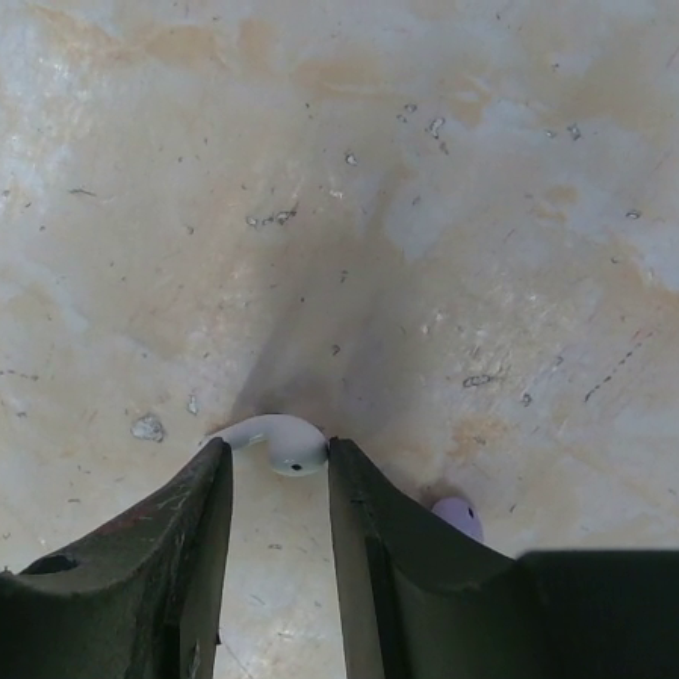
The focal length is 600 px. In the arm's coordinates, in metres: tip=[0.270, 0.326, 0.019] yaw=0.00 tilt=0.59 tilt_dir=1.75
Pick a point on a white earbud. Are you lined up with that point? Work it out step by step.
White earbud: at (295, 445)
Going straight down, the gripper lands at: (283, 447)
Gap right in the picture ≈ 0.003 m
Gap up in the picture ≈ 0.000 m
Picture right, in the arm's axes = (cos(yaw), sin(yaw)) = (cos(0.00), sin(0.00)) = (1.000, 0.000)
Picture up, in the arm's axes = (-sin(yaw), cos(yaw)) = (0.000, 1.000)
Move = gap right · picture right + gap up · picture up = 0.003 · (1.000, 0.000) + 0.000 · (0.000, 1.000) = (0.003, 0.000) m
Target = tip + move = (0.270, 0.326) + (0.003, 0.000) = (0.273, 0.326) m
Length of the move = √(0.003² + 0.000²) = 0.003 m
Lined up (within 0.02 m)? 0.003 < 0.02, so yes
